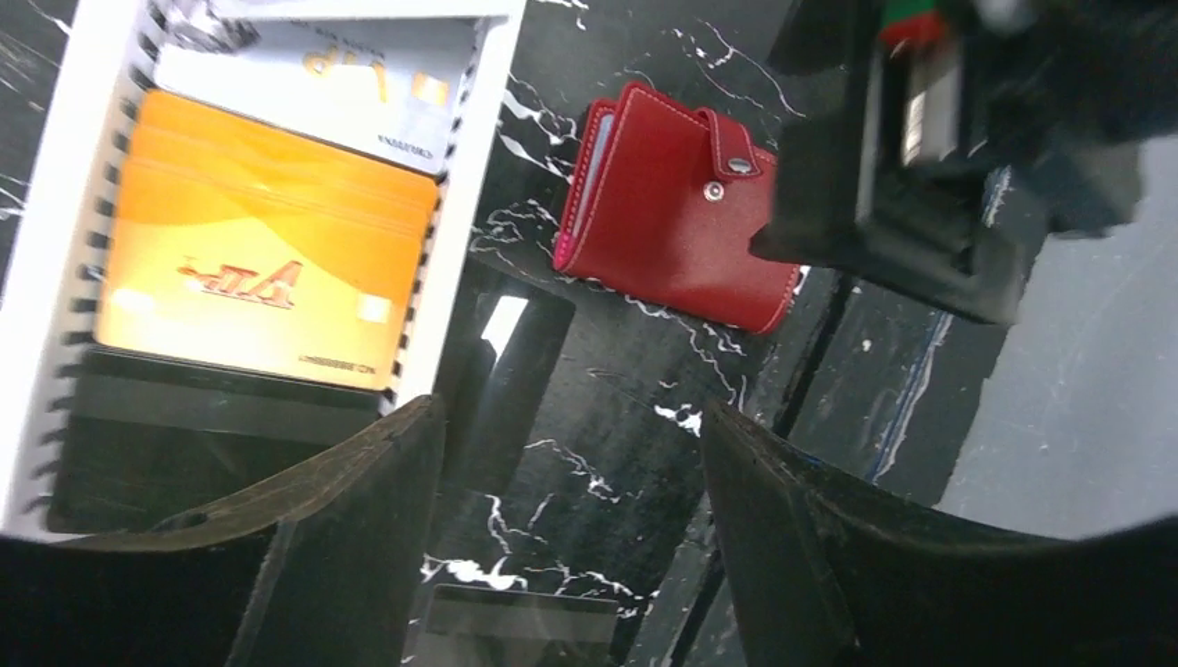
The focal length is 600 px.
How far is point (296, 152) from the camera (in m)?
0.188
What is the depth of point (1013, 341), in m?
0.359
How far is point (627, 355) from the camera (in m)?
0.262
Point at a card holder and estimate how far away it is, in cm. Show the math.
Pixel: (668, 204)
Endpoints: (660, 303), (718, 114)
Size in the image = √((718 − 660)² + (303 − 114)²) = 198 px
True size ≈ 8.1 cm
Distance = focal length × true size / size in the image = 600 × 8.1 / 198 = 24.5 cm
